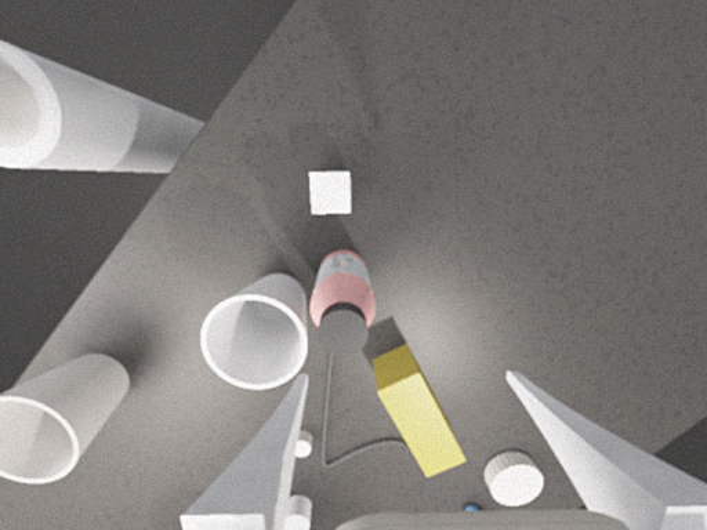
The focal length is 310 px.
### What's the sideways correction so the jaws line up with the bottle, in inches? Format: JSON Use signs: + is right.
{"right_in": -1.3}

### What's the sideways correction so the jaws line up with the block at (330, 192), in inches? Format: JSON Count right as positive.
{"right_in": -1.7}

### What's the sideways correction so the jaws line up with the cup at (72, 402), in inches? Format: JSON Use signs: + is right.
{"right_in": -10.1}

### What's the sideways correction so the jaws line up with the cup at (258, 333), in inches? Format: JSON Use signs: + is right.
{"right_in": -4.4}

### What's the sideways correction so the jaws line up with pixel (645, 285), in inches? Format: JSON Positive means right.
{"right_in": 10.5}

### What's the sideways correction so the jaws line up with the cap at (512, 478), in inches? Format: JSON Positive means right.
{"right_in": 6.1}

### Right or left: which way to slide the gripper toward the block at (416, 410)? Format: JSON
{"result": "right"}

